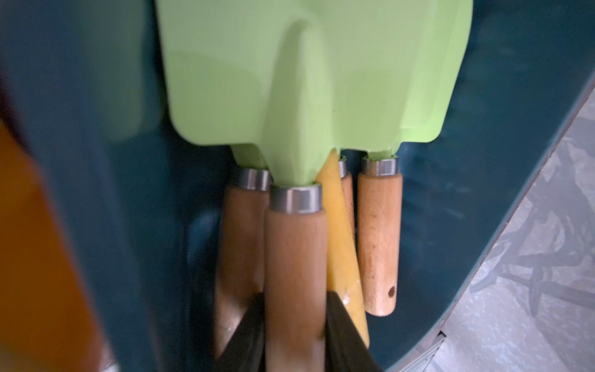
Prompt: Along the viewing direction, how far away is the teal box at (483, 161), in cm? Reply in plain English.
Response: It's 11.7 cm away.

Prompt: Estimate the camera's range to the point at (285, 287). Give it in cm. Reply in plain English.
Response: Estimated at 6.8 cm.

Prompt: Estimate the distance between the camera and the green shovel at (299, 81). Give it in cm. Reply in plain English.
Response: 6.2 cm.

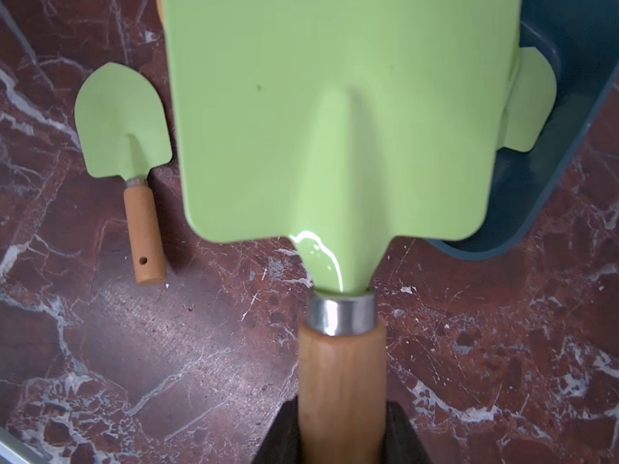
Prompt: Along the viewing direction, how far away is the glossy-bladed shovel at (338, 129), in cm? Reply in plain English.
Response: It's 6.9 cm away.

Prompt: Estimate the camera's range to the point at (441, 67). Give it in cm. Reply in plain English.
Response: Estimated at 6.7 cm.

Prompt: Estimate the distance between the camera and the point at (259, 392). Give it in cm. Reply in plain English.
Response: 29.1 cm.

